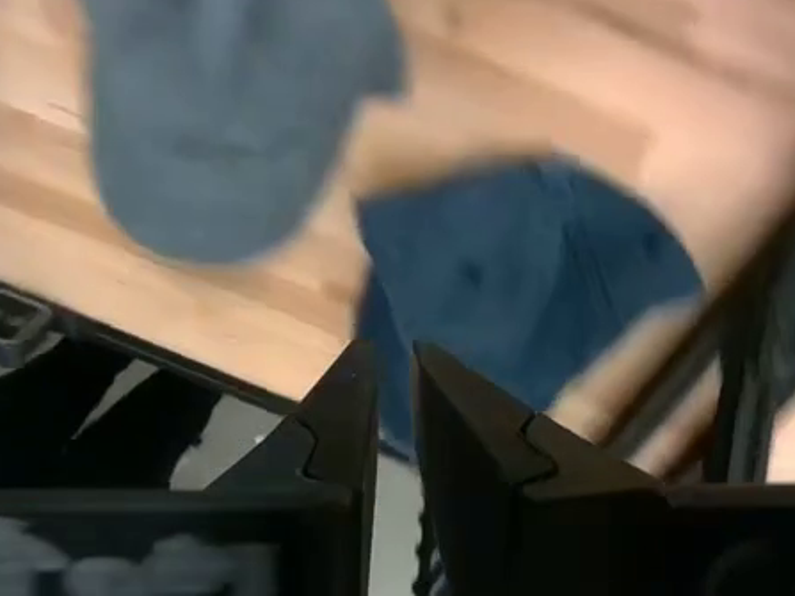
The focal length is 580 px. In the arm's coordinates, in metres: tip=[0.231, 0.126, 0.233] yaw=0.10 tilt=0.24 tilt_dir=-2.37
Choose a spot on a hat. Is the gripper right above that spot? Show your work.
Hat: pixel (521, 285)
Where the gripper would land: (452, 95)
Error right in the image ≈ 0.053 m
Error up in the image ≈ -0.108 m
Image right, in the arm's axes = (cos(yaw), sin(yaw)) = (cos(0.10), sin(0.10)) = (0.995, 0.100)
Image up, in the arm's axes = (-sin(yaw), cos(yaw)) = (-0.100, 0.995)
Move = error right × image right + error up × image up = 0.053 × (0.995, 0.100) + (-0.108) × (-0.100, 0.995) = (0.064, -0.102) m
Goal = tip + move = (0.231, 0.126) + (0.064, -0.102) = (0.295, 0.024) m
Distance to move = √(0.064² + (-0.102)²) = 0.120 m
Lined up (within 0.02 m)? 0.120 ≥ 0.02, so no
